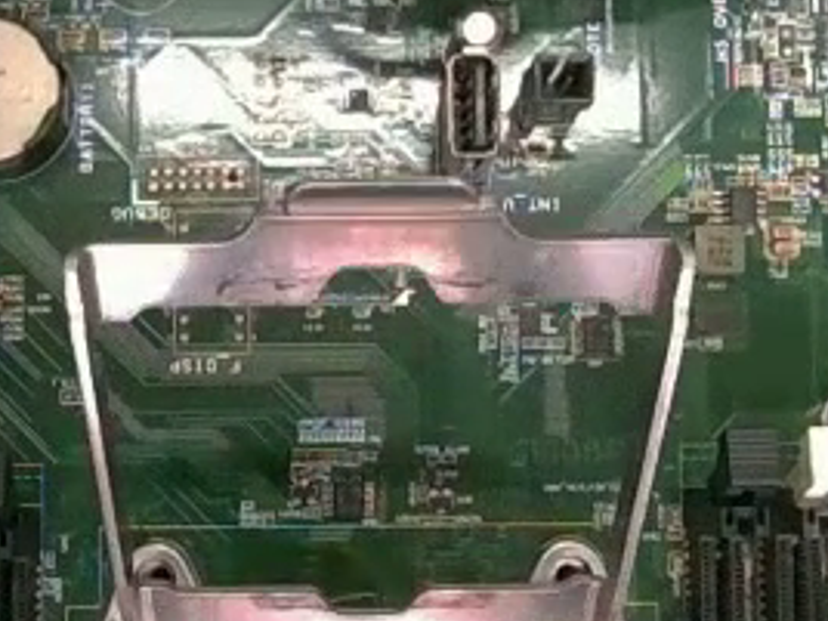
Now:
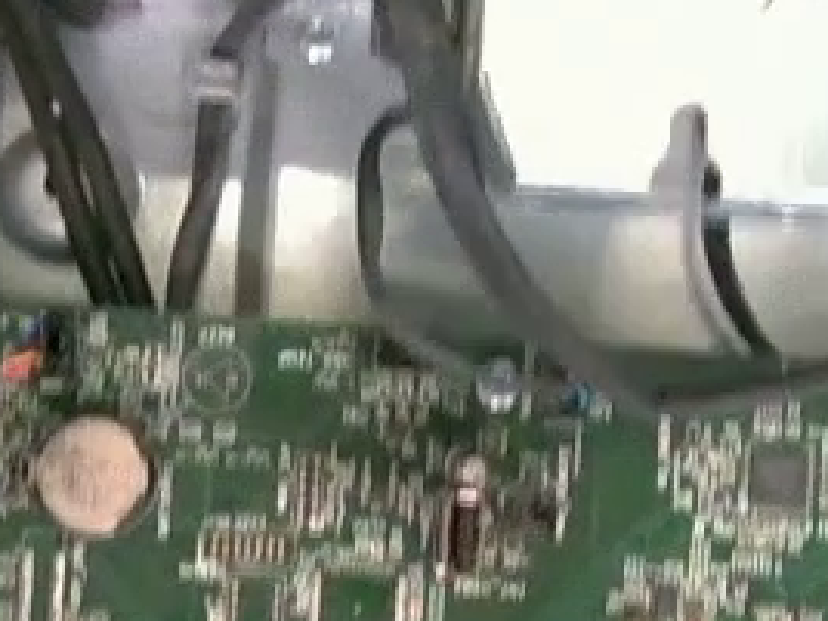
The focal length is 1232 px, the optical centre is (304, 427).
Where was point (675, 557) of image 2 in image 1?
[748, 150]
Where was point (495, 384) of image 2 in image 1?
out of view
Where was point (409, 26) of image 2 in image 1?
out of view
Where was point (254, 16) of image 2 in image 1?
out of view
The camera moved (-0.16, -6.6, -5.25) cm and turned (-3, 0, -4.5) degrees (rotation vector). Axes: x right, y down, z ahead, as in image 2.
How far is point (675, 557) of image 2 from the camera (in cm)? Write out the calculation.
Match in image 1: (748, 150)
Lens distortion: small
Corrected for the turn = (748, 150) rotated by (3, 0, 4.5) degrees = (777, 118)
Shift in y = 118 - 557 = -439 px
Pixels from centre = 118 - 427 = -309 px
Depth = (focal length * move down - pixels from centre * move ahead) / shift = (1232 * (-6.6) - (-309) * (-5.25)) / (-439) = (-8131.2 - 1622.25) / (-439) = -9753.45 / (-439) = 22.2 cm
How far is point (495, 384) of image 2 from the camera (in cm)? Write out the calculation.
Match in image 1: out of view, so can't triangulate
Depth by eye ~ 22.0 cm
